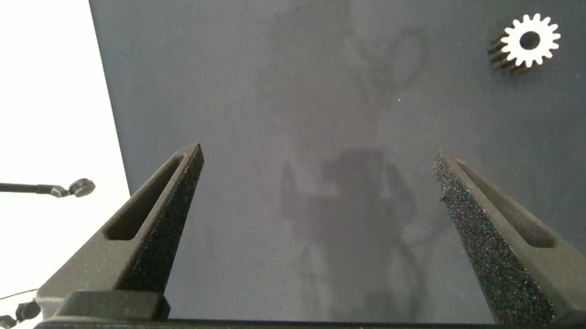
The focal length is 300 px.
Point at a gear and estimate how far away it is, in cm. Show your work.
Location: (526, 44)
Opposite edges: (513, 21), (533, 61)
Span in the image = sqrt((533 - 513)^2 + (61 - 21)^2) = 45 px
Physical span: about 3.7 cm
Depth = focal length * physical span / span in the image = 300 * 3.7 / 45 = 24.7 cm
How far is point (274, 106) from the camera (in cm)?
31.3
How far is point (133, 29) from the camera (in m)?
0.335
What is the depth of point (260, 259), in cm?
33.0
